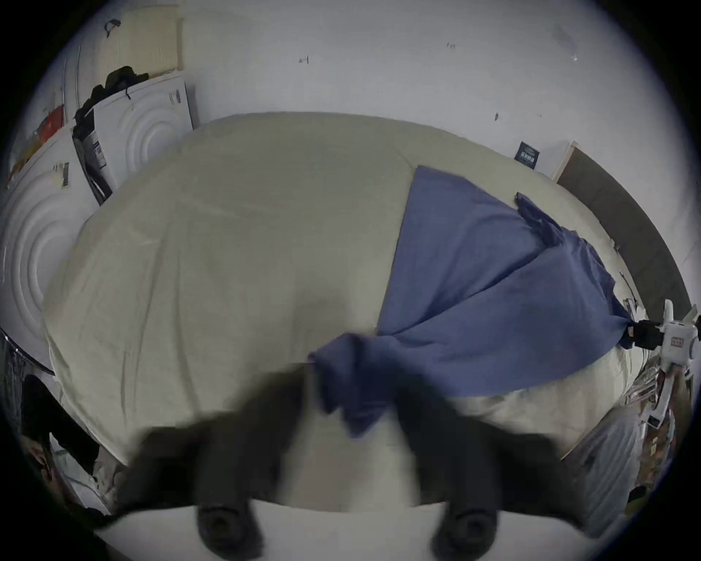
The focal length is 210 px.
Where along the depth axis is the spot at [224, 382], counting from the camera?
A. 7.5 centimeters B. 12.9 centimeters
B
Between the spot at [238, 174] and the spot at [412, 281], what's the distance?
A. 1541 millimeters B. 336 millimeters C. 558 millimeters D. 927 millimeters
B
